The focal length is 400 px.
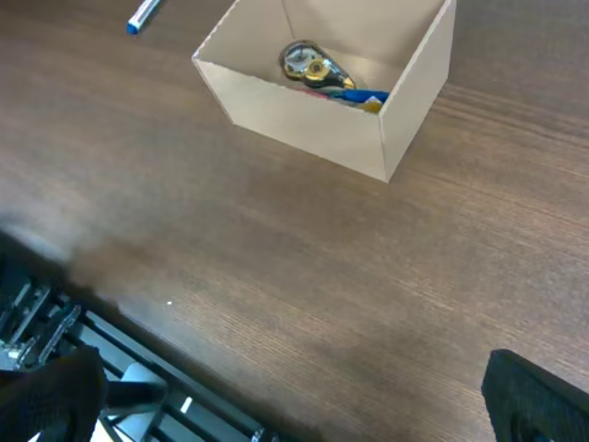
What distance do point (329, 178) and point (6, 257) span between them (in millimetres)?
355

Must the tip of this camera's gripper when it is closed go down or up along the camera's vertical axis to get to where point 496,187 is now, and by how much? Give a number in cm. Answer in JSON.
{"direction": "up", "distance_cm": 6.4}

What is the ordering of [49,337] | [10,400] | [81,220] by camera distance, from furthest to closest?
[81,220], [49,337], [10,400]

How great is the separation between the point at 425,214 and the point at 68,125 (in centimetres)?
46.9

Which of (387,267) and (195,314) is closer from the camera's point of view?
(387,267)

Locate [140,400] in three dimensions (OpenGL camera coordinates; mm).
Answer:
(-122, -142, -315)

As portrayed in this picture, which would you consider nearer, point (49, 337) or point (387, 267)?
point (387, 267)

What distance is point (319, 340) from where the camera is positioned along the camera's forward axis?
0.336m

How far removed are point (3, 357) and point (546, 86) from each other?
597 mm

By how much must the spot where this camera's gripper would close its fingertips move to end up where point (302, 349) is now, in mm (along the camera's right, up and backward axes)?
(7, -74, -242)

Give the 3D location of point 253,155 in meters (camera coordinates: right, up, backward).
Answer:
(-0.044, 0.071, -0.428)

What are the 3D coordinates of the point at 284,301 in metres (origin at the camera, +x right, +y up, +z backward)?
(-0.009, -0.072, -0.357)

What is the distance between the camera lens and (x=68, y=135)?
1.707 feet

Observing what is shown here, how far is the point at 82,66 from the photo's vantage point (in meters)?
0.569

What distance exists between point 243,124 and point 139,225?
6.23 inches

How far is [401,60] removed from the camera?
415 mm

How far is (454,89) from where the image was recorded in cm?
39.6

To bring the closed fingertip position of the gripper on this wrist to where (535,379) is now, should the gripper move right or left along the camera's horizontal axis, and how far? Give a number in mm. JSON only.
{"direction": "right", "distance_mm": 46}

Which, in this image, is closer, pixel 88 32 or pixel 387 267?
pixel 387 267

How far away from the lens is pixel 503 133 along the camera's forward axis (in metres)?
0.364

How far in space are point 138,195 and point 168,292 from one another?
12.6 centimetres

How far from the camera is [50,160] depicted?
0.511 meters

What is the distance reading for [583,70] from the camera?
0.368 meters

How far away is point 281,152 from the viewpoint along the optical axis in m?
0.420

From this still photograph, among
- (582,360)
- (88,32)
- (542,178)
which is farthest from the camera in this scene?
(88,32)

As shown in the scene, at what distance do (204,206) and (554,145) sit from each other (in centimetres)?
33.6

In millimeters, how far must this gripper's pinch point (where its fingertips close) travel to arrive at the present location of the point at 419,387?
247
